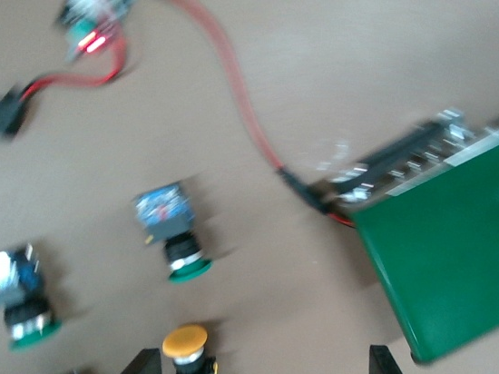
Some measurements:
the dark green conveyor belt located at (477,245) left or right of hand	right
the small lit circuit board located at (92,36) left or right of hand	left
the yellow-capped button located at (188,368) left or right of hand	left
Up/down to aim the gripper at the yellow-capped button located at (188,368) (camera frame)	down
